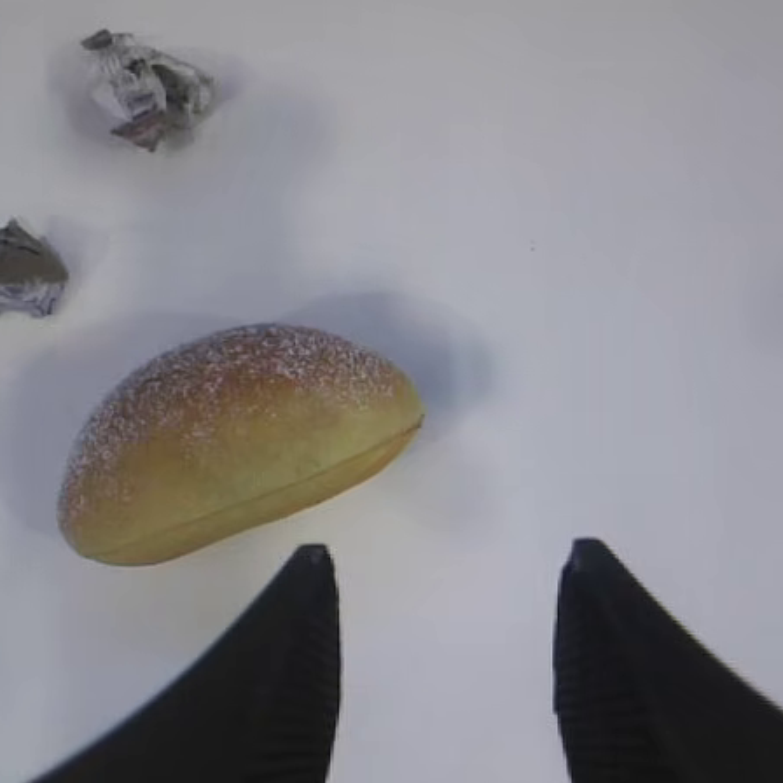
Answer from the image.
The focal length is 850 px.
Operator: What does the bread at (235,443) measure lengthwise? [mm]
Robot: 110 millimeters
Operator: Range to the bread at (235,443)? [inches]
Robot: 9.9 inches
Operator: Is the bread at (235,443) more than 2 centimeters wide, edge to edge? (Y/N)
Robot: Y
